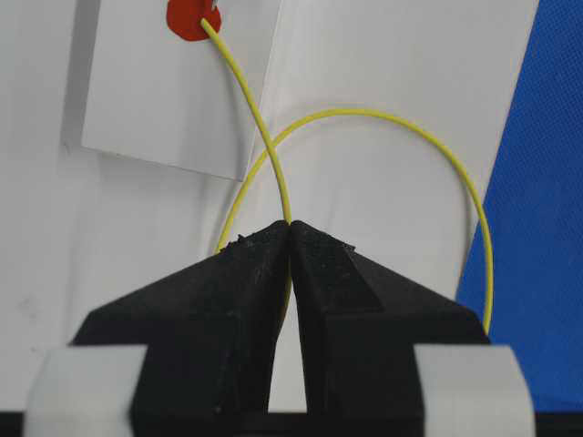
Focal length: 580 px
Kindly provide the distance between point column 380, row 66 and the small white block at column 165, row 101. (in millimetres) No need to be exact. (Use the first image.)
76 millimeters.
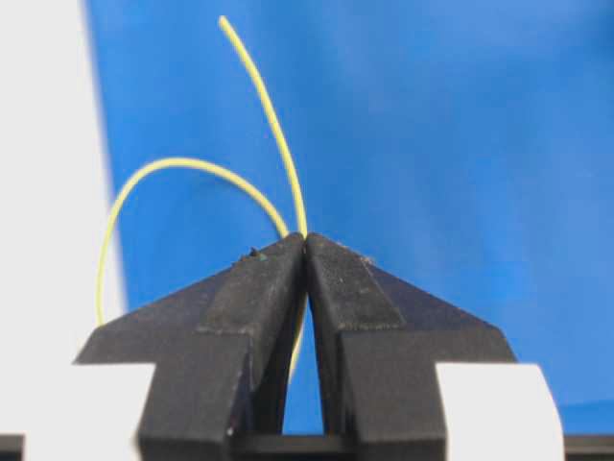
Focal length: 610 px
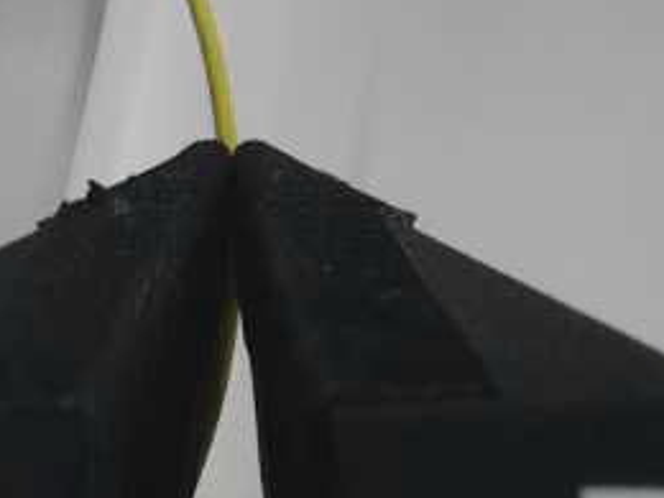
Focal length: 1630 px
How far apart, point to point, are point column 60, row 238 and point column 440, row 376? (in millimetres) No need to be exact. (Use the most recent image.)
40 millimeters.
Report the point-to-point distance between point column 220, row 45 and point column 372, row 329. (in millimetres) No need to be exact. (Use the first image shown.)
127 millimeters.
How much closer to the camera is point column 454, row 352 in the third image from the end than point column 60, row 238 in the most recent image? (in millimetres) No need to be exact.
47 millimeters.
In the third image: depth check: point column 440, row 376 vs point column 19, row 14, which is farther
Point column 19, row 14.
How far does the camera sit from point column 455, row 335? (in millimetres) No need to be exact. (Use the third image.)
95 millimeters.
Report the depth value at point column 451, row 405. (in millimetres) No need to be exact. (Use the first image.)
63 millimeters.
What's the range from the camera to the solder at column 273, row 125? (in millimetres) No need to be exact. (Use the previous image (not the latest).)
279 millimeters.
